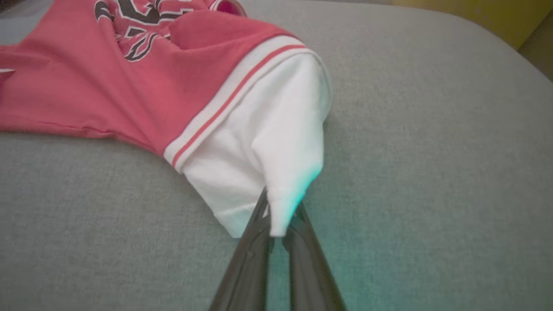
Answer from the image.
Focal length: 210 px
What's the distance to point (207, 293) from the camera position?
11.9 centimetres
Give the depth of point (355, 243) relative to the camera.
12.9 centimetres
What's the distance to point (297, 49) from the camera position?
11.4 centimetres
